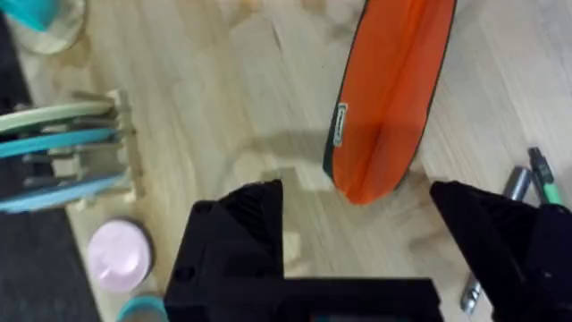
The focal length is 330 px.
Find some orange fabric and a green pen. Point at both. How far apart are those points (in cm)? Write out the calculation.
Orange fabric: pixel (402, 35), depth ~ 22.4 cm
Green pen: pixel (542, 175), depth ~ 28.6 cm
Gap in the image plane ~ 17.6 cm
Depth gap = 28.6 - 22.4 = 6.2 cm
Total distance = sqrt(gap in the image plane**2 + depth gap**2) = sqrt(17.6**2 + 6.2**2) = 18.7 cm
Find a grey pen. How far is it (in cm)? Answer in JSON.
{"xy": [521, 175], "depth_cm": 28.9}
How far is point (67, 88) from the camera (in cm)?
39.9
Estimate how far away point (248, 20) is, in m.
0.349
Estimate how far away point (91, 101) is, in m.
0.330
